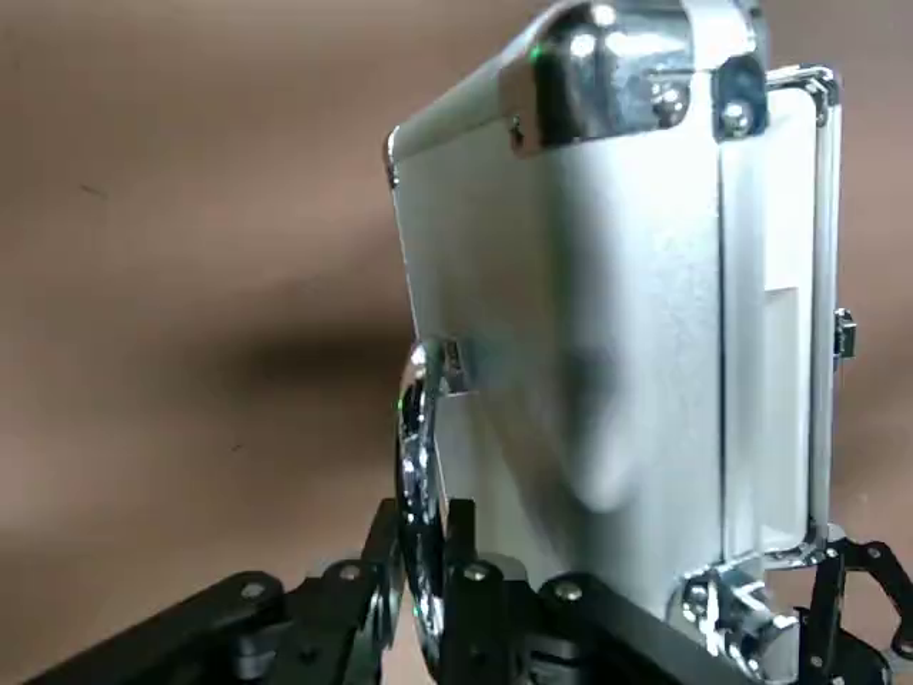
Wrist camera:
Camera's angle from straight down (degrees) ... 15
